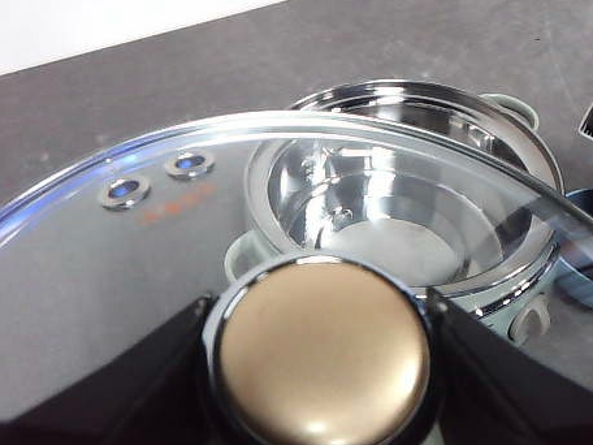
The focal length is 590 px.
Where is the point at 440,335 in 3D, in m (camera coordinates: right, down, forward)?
(0.027, 0.021, 0.111)

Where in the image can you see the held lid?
[91,268]

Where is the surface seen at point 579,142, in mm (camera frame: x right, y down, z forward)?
(321, -91, 656)

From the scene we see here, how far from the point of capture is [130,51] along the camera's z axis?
0.839 metres

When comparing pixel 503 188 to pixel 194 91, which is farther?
pixel 194 91

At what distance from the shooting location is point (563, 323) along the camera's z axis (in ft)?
1.502

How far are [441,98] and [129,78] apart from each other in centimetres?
45.4

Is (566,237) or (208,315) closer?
(208,315)

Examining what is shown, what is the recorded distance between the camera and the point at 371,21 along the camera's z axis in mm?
864

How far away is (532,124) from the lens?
0.514 meters

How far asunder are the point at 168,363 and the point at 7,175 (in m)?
0.649

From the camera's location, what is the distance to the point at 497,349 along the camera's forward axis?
10.0 cm

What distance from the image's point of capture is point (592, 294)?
0.461 metres

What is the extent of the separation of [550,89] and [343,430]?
735mm

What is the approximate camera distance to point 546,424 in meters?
0.077

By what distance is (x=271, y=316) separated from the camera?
0.106 m

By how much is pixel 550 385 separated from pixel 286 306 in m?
0.045

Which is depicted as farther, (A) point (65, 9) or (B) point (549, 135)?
(A) point (65, 9)
